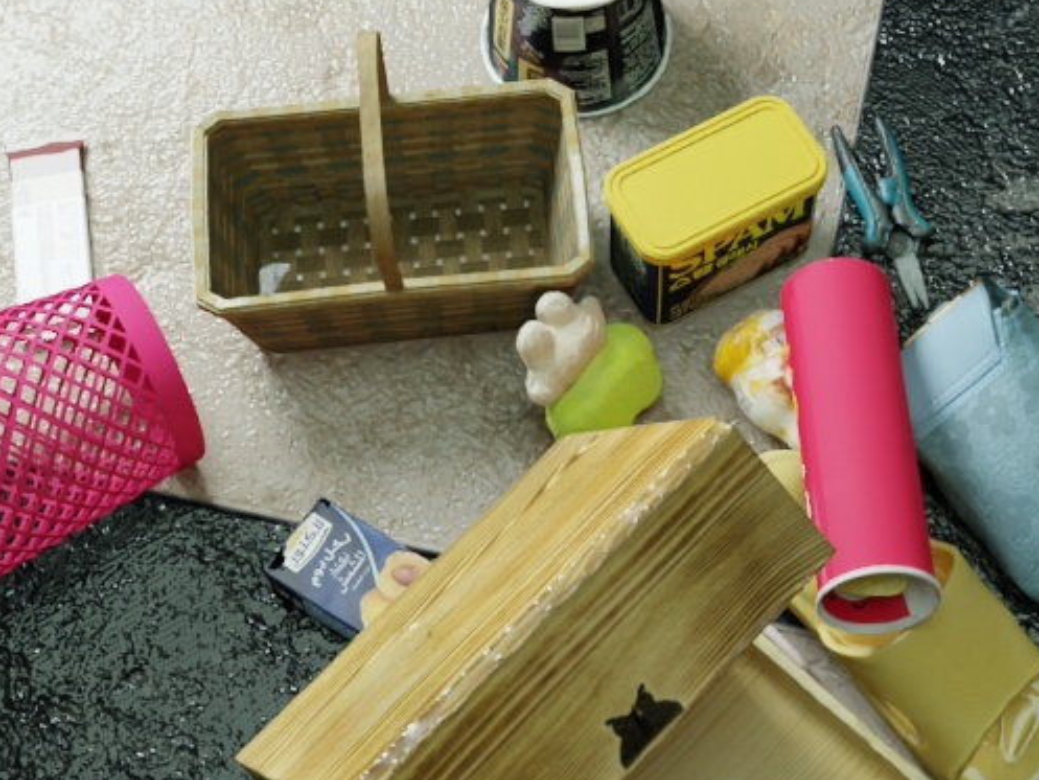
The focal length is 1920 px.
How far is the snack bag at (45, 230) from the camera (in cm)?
129.9
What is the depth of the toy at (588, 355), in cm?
120.5
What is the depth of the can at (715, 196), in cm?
124.4
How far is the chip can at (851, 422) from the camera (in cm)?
111.7
